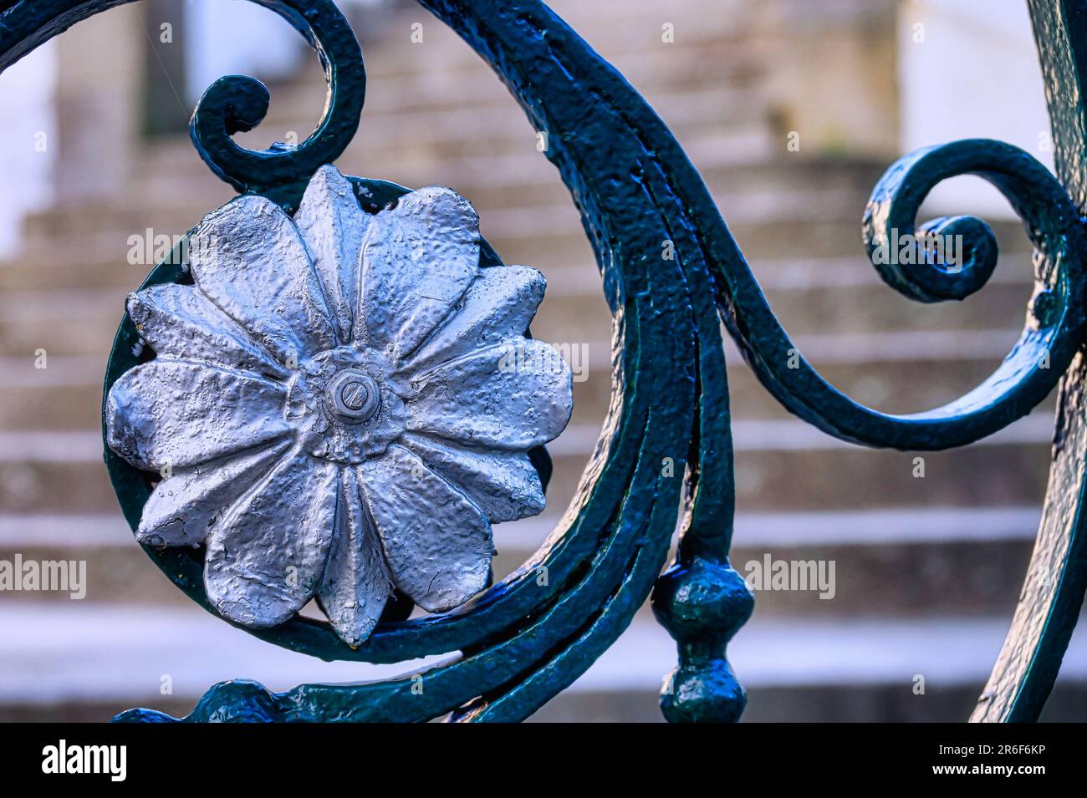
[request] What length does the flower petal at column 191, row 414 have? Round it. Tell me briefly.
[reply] Roughly 0.04 m at its longest.
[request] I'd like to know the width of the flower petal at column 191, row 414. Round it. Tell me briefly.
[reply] 0.02 m, roughly.
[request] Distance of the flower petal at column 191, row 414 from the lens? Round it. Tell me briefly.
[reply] That's 0.33 m.
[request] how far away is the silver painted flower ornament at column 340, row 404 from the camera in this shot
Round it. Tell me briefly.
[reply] It's roughly 0.33 m from the lens.
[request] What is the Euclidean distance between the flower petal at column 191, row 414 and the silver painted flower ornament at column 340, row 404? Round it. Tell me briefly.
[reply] I get 0.03 m.
